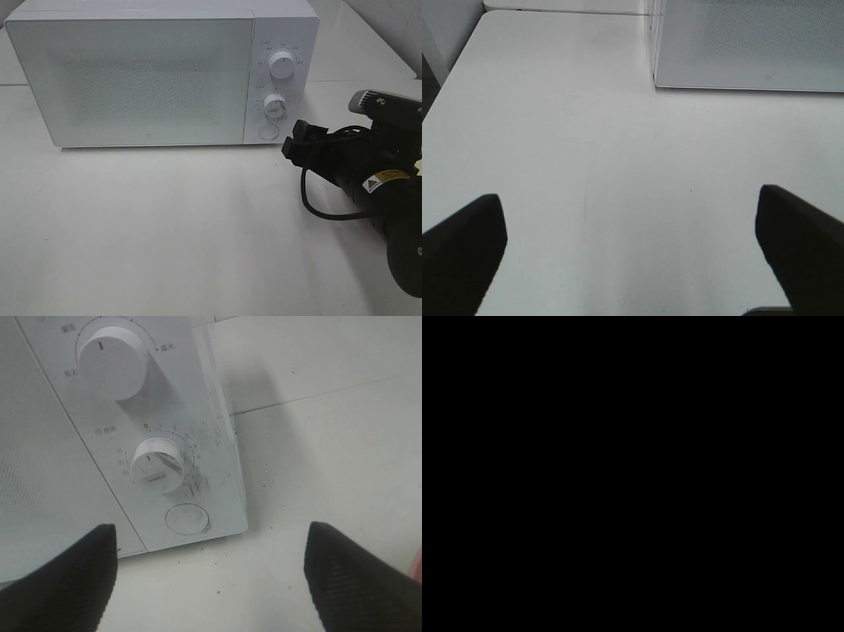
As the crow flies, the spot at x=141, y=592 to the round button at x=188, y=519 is 7.8 cm.
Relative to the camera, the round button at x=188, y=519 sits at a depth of 27.2 cm.
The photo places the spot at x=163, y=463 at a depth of 21.9 cm.
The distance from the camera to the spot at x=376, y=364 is 51.5 cm.
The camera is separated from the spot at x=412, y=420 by 37.8 cm.
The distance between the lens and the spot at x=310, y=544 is 11.7 cm.
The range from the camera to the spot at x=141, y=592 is 28.5 cm.
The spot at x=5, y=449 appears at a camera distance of 23.2 cm.
